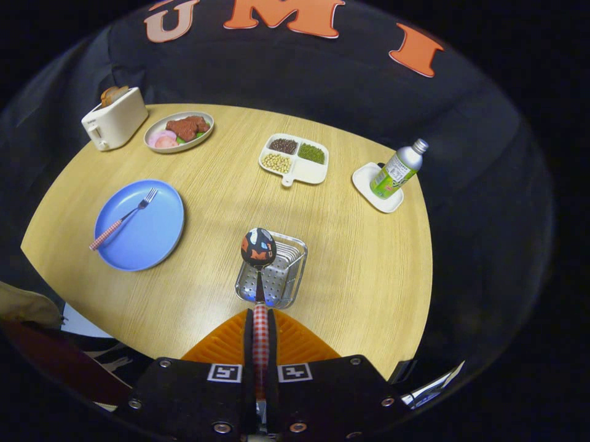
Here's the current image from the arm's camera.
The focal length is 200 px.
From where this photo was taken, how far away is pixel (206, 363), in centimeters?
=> 6 centimeters
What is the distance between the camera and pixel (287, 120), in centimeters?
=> 52 centimeters
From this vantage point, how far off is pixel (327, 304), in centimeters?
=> 31 centimeters
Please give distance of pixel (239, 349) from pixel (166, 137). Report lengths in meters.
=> 0.54 meters
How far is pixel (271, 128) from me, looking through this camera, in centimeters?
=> 49 centimeters
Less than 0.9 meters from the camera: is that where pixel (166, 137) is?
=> Yes
